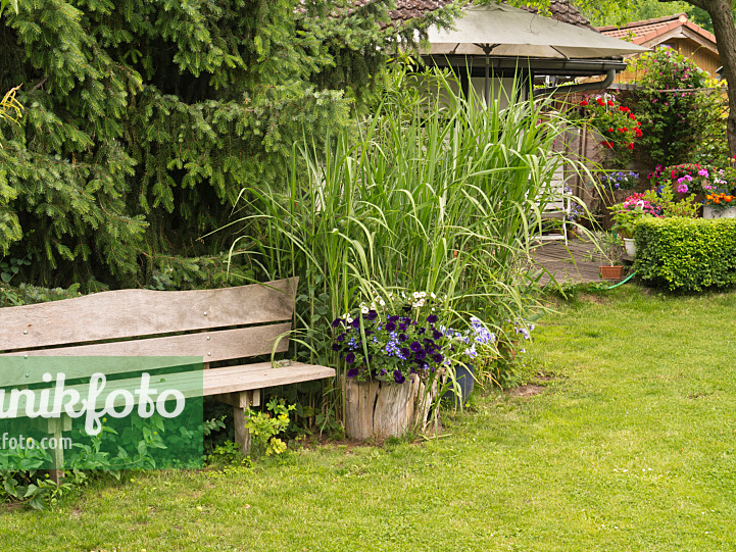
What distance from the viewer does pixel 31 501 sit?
342 cm

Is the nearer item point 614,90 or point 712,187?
point 712,187

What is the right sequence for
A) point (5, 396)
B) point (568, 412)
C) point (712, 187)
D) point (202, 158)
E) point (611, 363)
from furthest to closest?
point (712, 187) > point (611, 363) > point (568, 412) > point (202, 158) > point (5, 396)

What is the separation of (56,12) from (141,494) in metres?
2.17

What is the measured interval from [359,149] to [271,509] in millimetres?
2249

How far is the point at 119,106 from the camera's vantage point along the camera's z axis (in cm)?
404

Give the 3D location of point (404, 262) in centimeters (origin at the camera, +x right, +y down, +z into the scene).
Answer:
(20, -7, 466)

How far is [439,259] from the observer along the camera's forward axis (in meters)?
4.47

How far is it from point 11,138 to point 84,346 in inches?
40.7

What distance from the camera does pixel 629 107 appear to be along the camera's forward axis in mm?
11748

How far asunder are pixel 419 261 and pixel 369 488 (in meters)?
1.37

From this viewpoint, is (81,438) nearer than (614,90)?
Yes

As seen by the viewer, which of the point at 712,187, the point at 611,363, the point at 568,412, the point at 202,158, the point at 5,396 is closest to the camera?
the point at 5,396

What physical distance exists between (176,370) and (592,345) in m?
3.76

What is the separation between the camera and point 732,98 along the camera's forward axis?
1025 centimetres

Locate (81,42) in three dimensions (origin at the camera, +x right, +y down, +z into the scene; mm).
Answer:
(-1382, -1127, 3906)

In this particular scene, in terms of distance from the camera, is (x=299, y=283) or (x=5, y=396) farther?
(x=299, y=283)

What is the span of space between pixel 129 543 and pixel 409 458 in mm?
1509

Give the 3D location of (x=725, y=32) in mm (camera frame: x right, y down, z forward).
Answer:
(4229, -2898, 10078)

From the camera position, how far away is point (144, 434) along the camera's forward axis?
3818 mm

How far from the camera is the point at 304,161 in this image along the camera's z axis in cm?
468

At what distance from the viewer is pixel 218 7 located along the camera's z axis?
429 centimetres

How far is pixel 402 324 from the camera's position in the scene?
14.0ft
